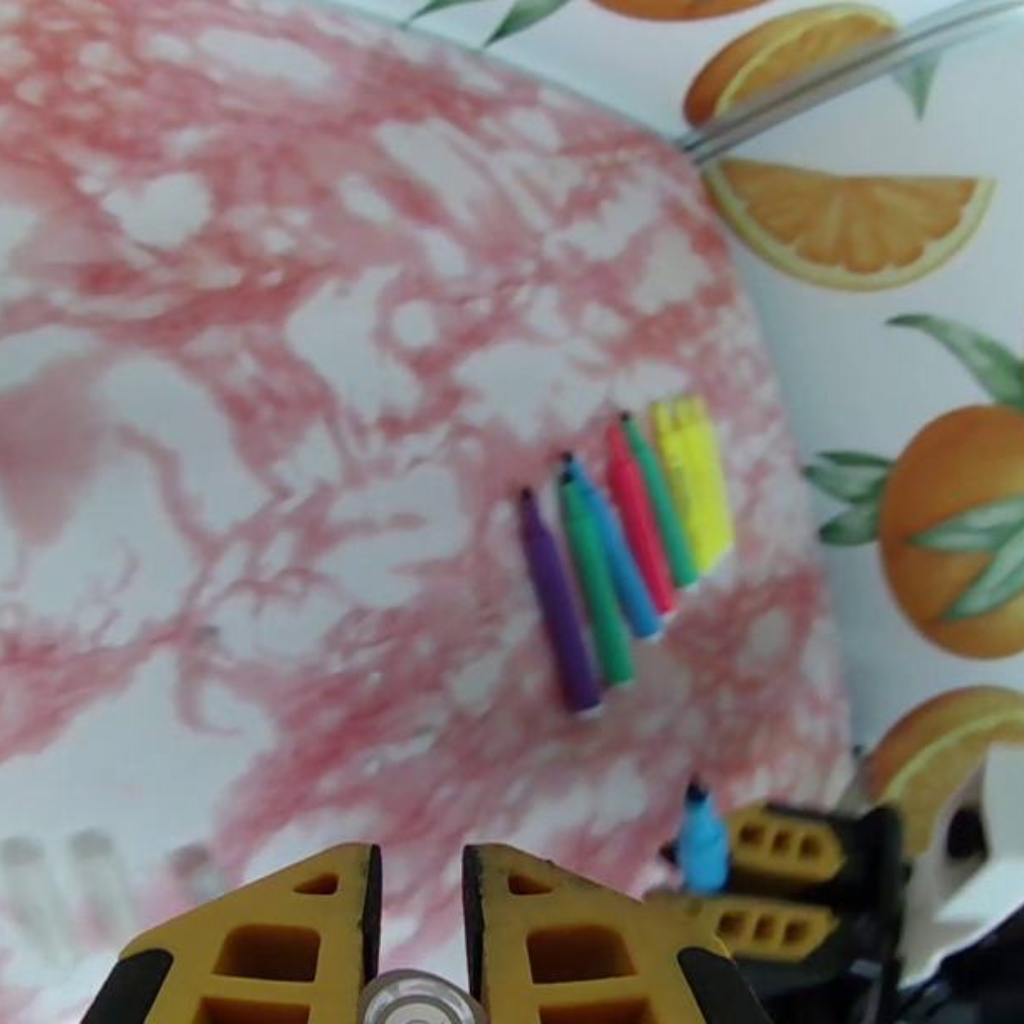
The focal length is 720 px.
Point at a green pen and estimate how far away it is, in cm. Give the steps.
Position in the image: (581, 538)
Endpoints: (567, 473), (621, 682)
Apparent span = √((621 − 567)² + (682 − 473)²) = 216 px
Actual span ≈ 11.8 cm
Depth = focal length × actual span ÷ apparent span = 720 × 11.8 ÷ 216 = 39.3 cm
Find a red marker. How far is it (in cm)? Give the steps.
Position in the image: (624, 474)
Endpoints: (608, 428), (669, 612)
Apparent span = √((669 − 608)² + (612 − 428)²) = 194 px
Actual span ≈ 11.7 cm
Depth = focal length × actual span ÷ apparent span = 720 × 11.7 ÷ 194 = 43.4 cm
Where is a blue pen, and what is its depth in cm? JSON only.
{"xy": [634, 595], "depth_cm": 39.3}
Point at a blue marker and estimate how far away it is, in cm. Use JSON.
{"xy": [703, 841], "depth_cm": 18.0}
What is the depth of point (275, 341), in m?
0.289
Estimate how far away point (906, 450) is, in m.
0.613
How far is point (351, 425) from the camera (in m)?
0.307
